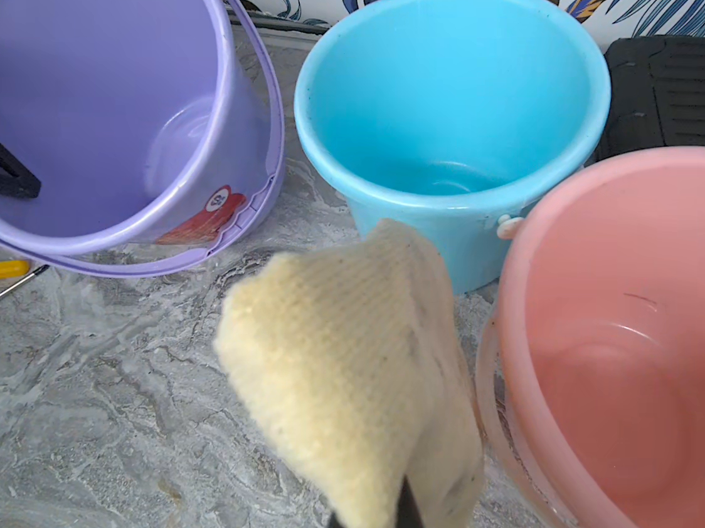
<question>Looking at this photo, what's the depth of the purple plastic bucket located at (107, 72), in inches? Leave out the unit.</question>
<answer>15.6</answer>
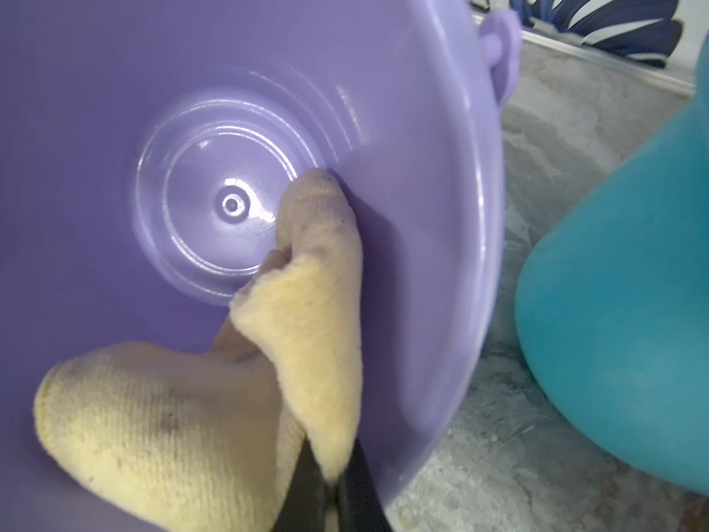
<question>Looking at this photo, what's the depth of the cloth located at (197, 415), in inches? Leave out the unit.</question>
<answer>3.4</answer>
